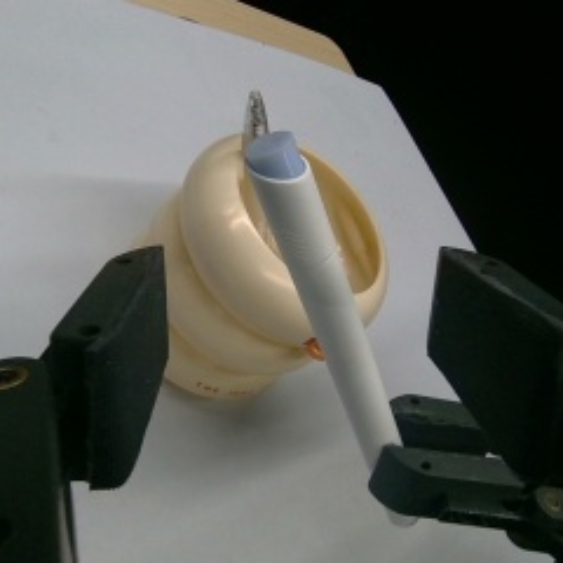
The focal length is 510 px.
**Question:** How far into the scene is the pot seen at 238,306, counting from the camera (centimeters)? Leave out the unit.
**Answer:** 19.1

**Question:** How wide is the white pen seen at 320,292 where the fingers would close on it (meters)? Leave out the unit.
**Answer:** 0.012

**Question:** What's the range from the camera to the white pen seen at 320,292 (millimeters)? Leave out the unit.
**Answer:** 119

